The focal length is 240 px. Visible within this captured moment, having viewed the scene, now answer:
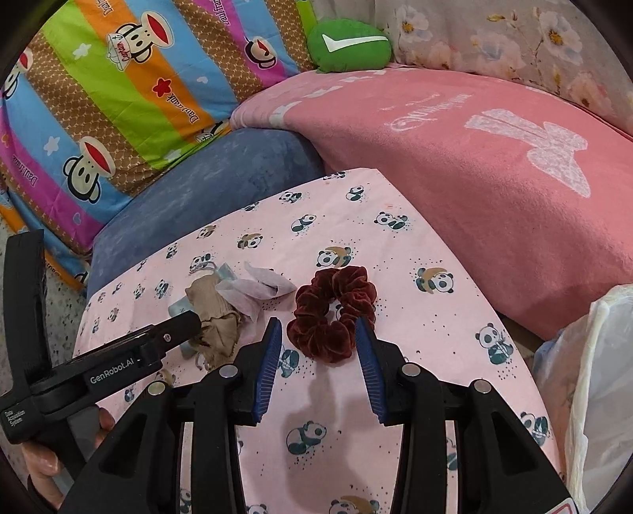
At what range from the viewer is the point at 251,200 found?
1.806 feet

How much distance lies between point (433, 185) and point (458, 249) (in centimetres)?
10.8

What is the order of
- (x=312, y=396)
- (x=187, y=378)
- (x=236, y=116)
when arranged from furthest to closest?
(x=236, y=116) → (x=187, y=378) → (x=312, y=396)

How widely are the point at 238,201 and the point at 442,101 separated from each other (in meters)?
0.491

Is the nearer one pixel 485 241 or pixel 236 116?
pixel 485 241

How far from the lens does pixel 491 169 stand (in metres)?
0.219

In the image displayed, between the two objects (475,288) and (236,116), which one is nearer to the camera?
(475,288)

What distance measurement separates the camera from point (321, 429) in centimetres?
14.7

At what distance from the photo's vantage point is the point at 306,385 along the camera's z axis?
0.172 metres

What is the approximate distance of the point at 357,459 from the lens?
0.127m

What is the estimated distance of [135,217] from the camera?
0.535m

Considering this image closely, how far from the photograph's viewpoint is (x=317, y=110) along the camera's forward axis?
0.459 metres

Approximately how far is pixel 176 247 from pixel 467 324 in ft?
1.304

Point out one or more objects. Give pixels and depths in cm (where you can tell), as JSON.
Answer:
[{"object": "pink blanket", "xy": [475, 178], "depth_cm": 24.1}, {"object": "dark red velvet scrunchie", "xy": [332, 308], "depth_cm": 19.9}, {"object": "white plastic bag", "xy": [597, 380]}, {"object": "blue cushion", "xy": [206, 186], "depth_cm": 50.7}]

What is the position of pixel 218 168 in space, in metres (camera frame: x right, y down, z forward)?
(-0.251, -0.246, 0.548)

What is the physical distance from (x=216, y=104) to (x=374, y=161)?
0.667 meters

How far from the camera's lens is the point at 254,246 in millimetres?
286

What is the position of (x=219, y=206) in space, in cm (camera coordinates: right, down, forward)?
(-22.0, -13.4, 50.9)
